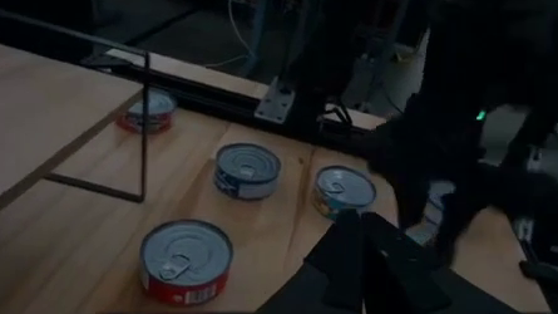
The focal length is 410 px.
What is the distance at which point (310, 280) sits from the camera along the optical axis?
0.067 metres

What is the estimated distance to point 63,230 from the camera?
43.4 cm

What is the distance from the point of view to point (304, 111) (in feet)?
2.200

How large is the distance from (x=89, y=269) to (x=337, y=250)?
38.1 cm

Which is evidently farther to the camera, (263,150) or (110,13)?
(110,13)

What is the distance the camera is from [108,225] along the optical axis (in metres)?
0.451

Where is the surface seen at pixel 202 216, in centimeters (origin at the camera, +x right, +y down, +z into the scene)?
(-8.8, 7.0, 48.9)

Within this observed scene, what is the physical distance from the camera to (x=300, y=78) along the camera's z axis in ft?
2.082

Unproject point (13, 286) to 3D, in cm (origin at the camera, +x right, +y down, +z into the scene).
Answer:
(-22.5, 11.1, 37.2)

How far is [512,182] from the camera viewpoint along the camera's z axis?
0.284 meters

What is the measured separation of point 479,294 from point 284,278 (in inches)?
15.26

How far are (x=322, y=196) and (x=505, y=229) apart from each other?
0.993ft

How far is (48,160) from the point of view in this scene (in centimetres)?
29.2

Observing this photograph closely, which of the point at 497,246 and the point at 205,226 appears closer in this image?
the point at 205,226

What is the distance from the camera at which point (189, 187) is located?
52.9 centimetres

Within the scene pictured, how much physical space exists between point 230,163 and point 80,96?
20.7cm

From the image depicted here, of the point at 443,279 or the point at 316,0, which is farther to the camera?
the point at 316,0

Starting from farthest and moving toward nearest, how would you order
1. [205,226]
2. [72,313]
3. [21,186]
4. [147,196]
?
[147,196] → [205,226] → [72,313] → [21,186]

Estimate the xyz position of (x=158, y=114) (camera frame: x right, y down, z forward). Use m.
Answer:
(-0.170, -0.060, 0.608)

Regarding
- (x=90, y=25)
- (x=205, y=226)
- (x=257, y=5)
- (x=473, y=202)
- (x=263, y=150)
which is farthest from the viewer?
(x=257, y=5)

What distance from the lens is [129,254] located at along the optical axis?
1.388 feet

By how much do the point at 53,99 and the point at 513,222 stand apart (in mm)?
626

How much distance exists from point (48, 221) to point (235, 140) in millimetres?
282
